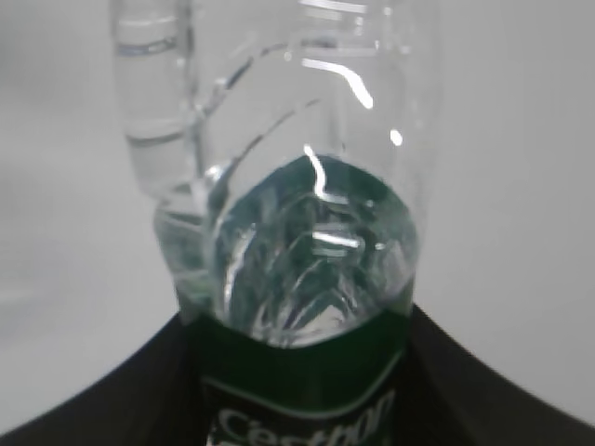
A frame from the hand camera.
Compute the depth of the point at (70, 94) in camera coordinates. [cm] 26.3 cm
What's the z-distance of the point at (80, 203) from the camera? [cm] 27.6 cm
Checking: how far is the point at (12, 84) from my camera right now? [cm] 22.9 cm
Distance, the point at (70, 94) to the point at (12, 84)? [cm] 3.6 cm
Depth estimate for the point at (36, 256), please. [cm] 25.0 cm
